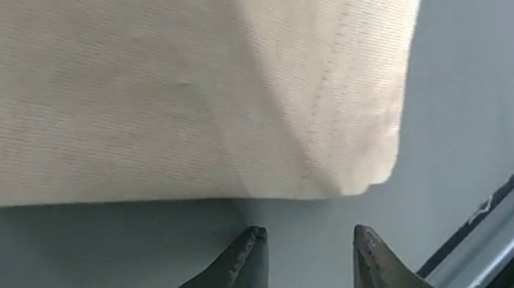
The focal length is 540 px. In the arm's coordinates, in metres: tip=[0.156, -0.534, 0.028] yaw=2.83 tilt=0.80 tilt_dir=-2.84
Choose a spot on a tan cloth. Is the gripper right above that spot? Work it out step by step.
Tan cloth: at (115, 17)
Where the gripper would land: (285, 220)
Gap right in the picture ≈ -0.041 m
Gap up in the picture ≈ 0.063 m
Picture right, in the arm's axes = (cos(yaw), sin(yaw)) = (cos(2.83), sin(2.83)) = (-0.952, 0.307)
Picture up, in the arm's axes = (-sin(yaw), cos(yaw)) = (-0.307, -0.952)
Move = gap right × picture right + gap up × picture up = -0.041 × (-0.952, 0.307) + 0.063 × (-0.307, -0.952) = (0.020, -0.073) m
Target = tip + move = (0.156, -0.534) + (0.020, -0.073) = (0.176, -0.607) m
Length of the move = √(0.020² + (-0.073)²) = 0.076 m
Lined up (within 0.02 m)? 0.076 ≥ 0.02, so no
